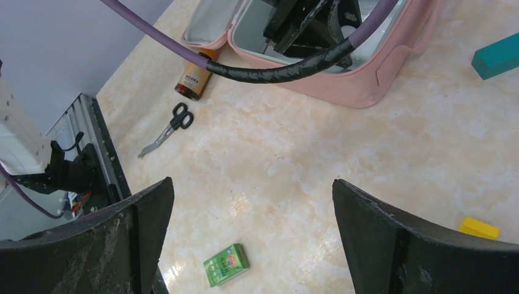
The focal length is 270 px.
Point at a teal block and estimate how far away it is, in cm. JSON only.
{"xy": [496, 58], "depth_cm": 26.6}
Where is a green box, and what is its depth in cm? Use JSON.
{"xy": [227, 263], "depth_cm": 34.9}
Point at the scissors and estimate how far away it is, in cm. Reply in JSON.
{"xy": [179, 122], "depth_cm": 50.5}
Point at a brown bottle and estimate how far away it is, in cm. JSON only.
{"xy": [195, 76], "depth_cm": 47.4}
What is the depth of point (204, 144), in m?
0.460
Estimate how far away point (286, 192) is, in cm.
36.0
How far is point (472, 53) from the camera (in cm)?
30.0
